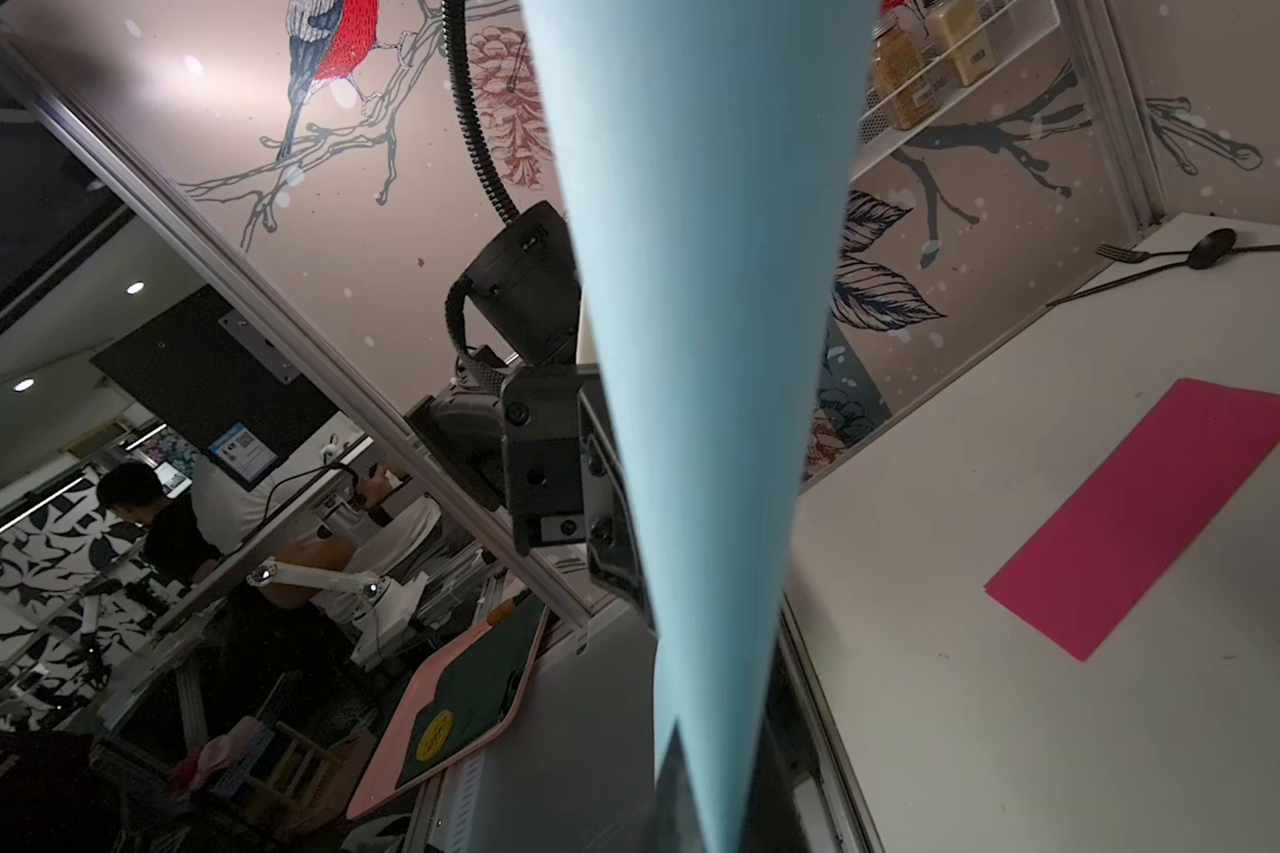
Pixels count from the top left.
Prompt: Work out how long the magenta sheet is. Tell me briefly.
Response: Judging from the image, the magenta sheet is about 11.6 inches long.

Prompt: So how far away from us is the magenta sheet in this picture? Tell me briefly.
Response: The magenta sheet appears at a camera distance of 20.3 inches.

